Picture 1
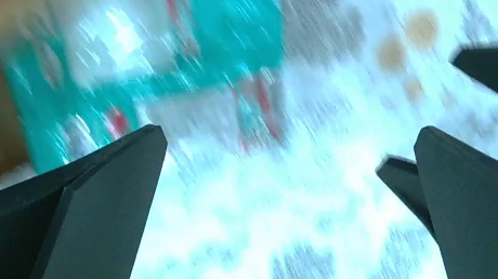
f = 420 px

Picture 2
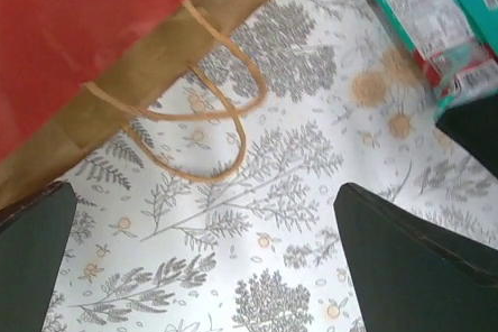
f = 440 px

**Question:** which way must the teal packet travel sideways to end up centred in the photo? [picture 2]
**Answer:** Left

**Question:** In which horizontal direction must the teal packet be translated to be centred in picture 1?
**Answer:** Right

